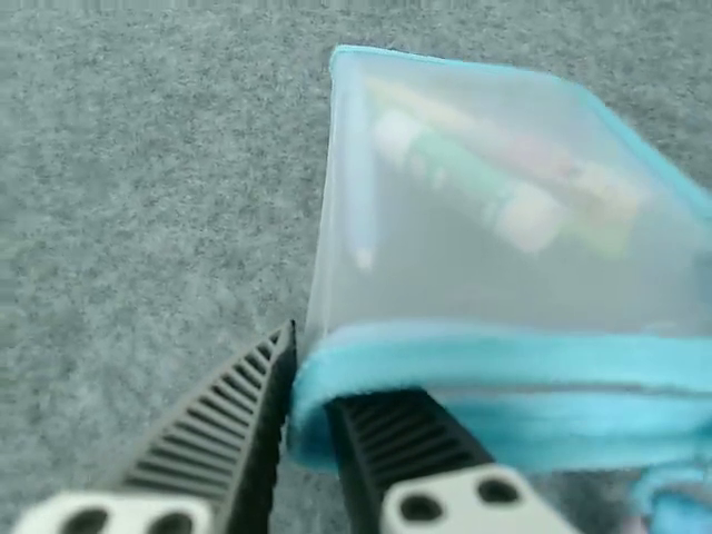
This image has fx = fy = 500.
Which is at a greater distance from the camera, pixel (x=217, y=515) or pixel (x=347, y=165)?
Of the two, pixel (x=217, y=515) and pixel (x=347, y=165), the farther is pixel (x=347, y=165).
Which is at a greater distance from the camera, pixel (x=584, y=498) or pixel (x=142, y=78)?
Of the two, pixel (x=584, y=498) and pixel (x=142, y=78), the farther is pixel (x=142, y=78).
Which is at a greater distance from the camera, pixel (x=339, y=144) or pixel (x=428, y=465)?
Of the two, pixel (x=339, y=144) and pixel (x=428, y=465), the farther is pixel (x=339, y=144).
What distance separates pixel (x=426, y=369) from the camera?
From the viewpoint of this photo, pixel (x=426, y=369) is 9 centimetres away.
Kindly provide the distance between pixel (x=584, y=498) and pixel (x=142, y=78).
Straight-line distance, pixel (x=584, y=498) to pixel (x=142, y=78): 26 centimetres.
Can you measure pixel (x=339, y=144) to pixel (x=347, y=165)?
The straight-line distance between pixel (x=339, y=144) and pixel (x=347, y=165) is 2 centimetres.
